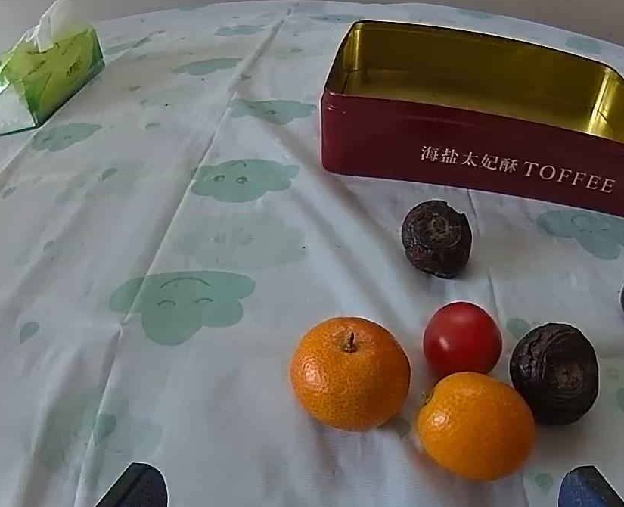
Operator: For this image, is the green tissue pack at (36, 81) less than 20 centimetres away from the camera?
Robot: No
Operator: For this image, is the spot at pixel (491, 16) less than 32 centimetres away from the camera?
Robot: No
Operator: For this image, is the empty red toffee tin at (511, 164) less than 40 centimetres away from the camera?
Robot: Yes
